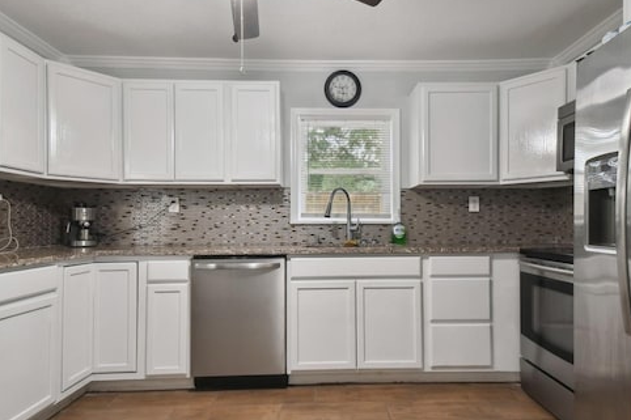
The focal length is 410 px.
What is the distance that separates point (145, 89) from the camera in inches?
121

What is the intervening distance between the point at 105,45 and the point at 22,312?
2.05 metres

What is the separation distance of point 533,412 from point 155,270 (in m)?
2.49

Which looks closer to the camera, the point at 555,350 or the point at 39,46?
the point at 555,350

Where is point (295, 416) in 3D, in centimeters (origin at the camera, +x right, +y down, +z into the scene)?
(-11, 118, 232)

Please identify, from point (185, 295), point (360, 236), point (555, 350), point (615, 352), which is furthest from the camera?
point (360, 236)

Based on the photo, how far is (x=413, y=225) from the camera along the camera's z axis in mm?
3396

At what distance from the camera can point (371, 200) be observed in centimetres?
344

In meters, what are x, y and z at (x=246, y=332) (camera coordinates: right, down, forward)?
(-0.45, 0.82, 2.73)

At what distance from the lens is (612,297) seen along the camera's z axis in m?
1.40

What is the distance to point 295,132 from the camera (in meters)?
3.41

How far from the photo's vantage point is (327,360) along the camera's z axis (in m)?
2.74

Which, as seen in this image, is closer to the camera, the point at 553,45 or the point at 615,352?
the point at 615,352

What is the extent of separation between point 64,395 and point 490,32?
11.7 feet

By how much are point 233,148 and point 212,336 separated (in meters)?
1.34

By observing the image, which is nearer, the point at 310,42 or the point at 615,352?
the point at 615,352

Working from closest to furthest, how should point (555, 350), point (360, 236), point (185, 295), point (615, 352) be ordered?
1. point (615, 352)
2. point (555, 350)
3. point (185, 295)
4. point (360, 236)

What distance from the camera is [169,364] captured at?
8.88 ft

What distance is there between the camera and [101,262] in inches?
106

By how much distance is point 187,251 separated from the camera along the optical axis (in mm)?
2775

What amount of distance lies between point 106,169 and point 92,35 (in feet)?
3.13

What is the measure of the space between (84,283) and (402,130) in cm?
257

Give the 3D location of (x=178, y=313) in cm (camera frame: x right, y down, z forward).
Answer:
(-90, 68, 273)
